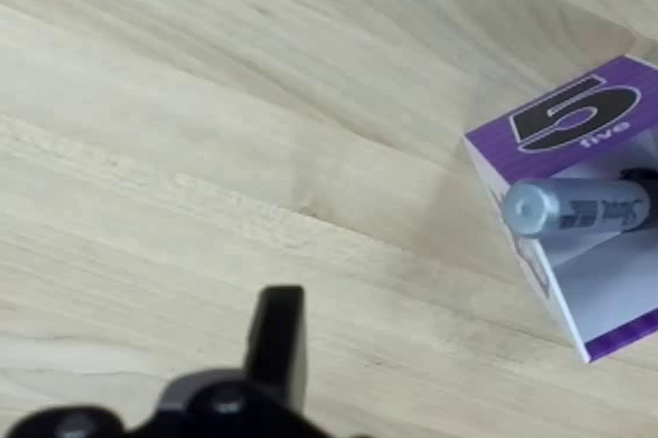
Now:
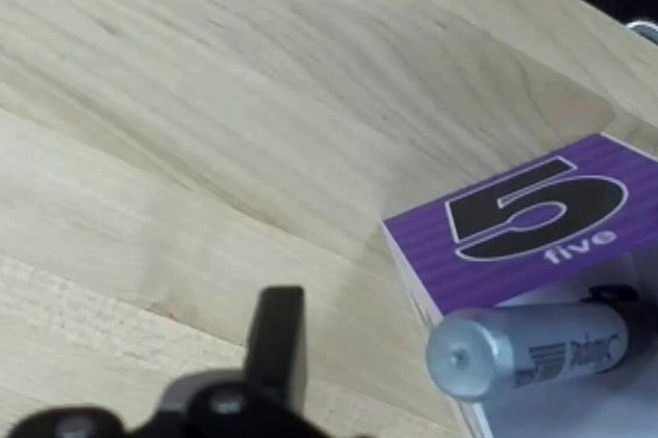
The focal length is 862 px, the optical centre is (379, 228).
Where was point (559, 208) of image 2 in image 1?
[592, 111]
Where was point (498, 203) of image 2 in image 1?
[548, 113]
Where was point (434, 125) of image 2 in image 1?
[497, 59]
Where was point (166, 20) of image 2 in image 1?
[300, 1]
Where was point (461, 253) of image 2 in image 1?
[522, 148]
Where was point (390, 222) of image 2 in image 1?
[470, 134]
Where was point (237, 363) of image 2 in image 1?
[365, 248]
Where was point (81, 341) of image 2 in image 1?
[254, 237]
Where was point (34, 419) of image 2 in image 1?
on the gripper
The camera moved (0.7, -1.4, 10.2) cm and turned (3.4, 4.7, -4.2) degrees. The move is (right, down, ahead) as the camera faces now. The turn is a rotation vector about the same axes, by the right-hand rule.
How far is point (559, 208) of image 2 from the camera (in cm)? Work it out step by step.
Match in image 1: (592, 111)
Lens distortion: small
Without the rotation = (592, 111) rotated by (-3.4, -4.7, 4.2) degrees = (523, 177)
Disparity in x = 523 - 559 = -36 px
Pixels from centre = 523 - 379 = 144 px
Depth = (focal length * move right - pixels from centre * move ahead) / disparity = (862 * 0.7 - 144 * 10.2) / (-36) = (603.4 - 1468.8) / (-36) = -865.4 / (-36) = 24.0 cm
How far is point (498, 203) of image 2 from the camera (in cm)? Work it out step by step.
Match in image 1: (548, 113)
Lens distortion: small
Without the rotation = (548, 113) rotated by (-3.4, -4.7, 4.2) degrees = (481, 176)
Disparity in y = 176 - 203 = -27 px
Pixels from centre = 176 - 228 = -52 px
Depth = (focal length * move down - pixels from centre * move ahead) / disparity = (862 * (-1.4) - (-52) * 10.2) / (-27) = (-1206.8 - (-530.4)) / (-27) = -676.4 / (-27) = 25.1 cm
